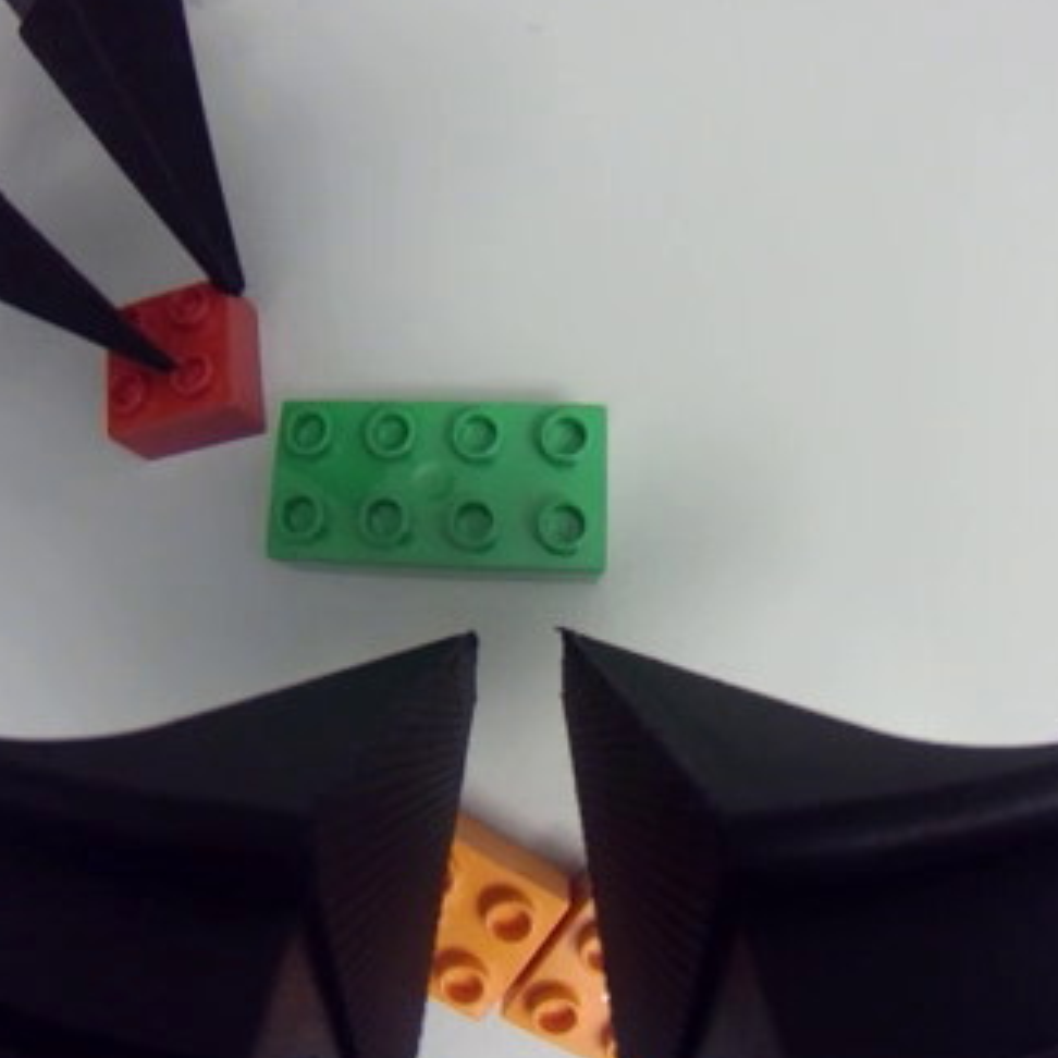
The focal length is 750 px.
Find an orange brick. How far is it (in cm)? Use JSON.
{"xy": [507, 919], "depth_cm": 11.5}
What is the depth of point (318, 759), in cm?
6.1
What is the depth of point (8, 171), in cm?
18.6
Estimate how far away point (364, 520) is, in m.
0.131
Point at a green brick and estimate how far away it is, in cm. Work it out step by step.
Position in the image: (439, 478)
Endpoints: (272, 484), (605, 491)
Apparent size = sqrt((605 - 272)^2 + (491 - 484)^2) = 333 px
Real size: about 6.3 cm
Distance from the camera = focal length * real size / apparent size = 750 * 6.3 / 333 = 14.2 cm
